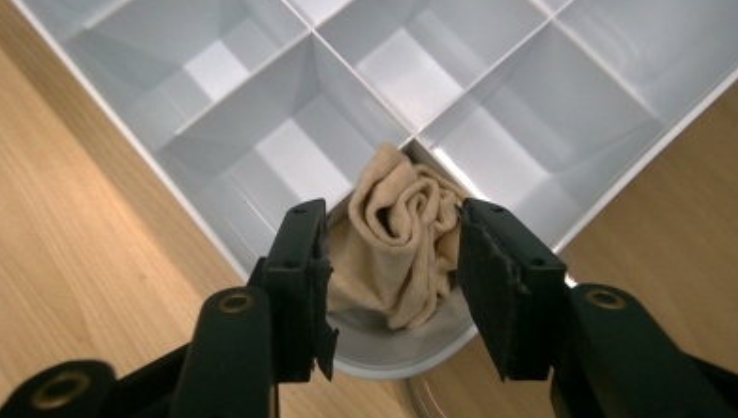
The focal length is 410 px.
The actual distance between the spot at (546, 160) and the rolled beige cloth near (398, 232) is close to 4.7 inches.
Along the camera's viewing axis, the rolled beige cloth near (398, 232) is 5.5 inches out.
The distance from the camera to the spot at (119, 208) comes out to 8.2 inches.
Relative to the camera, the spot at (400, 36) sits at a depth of 8.9 inches.
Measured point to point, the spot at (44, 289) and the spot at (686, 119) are 11.3 inches apart.
